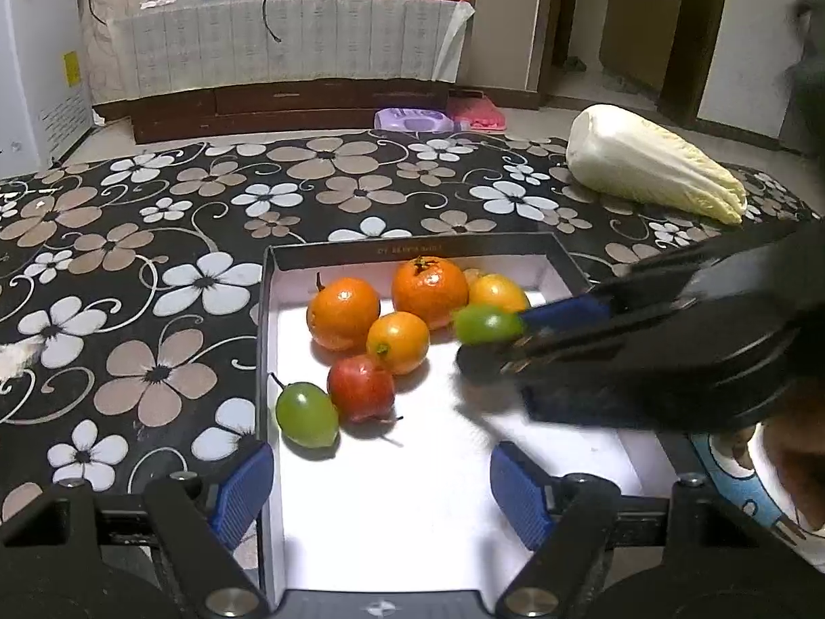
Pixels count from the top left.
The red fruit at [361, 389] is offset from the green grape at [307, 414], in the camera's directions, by 23 mm right, 10 mm up and 6 mm forward.
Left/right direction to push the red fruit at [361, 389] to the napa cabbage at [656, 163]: right.
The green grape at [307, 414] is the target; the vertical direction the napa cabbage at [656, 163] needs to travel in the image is down.
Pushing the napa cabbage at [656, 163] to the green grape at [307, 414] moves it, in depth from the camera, closer
